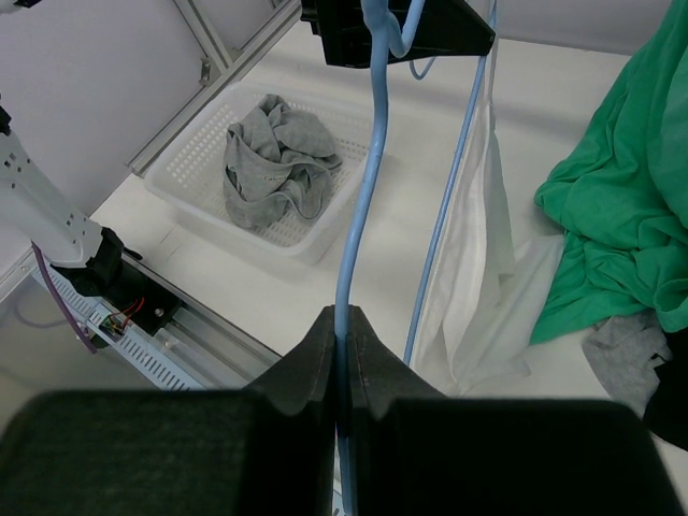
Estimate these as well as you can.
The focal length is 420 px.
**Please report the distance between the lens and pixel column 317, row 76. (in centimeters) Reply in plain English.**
The camera's distance to pixel column 317, row 76 comes out to 87.0 cm.

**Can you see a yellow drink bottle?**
Nope.

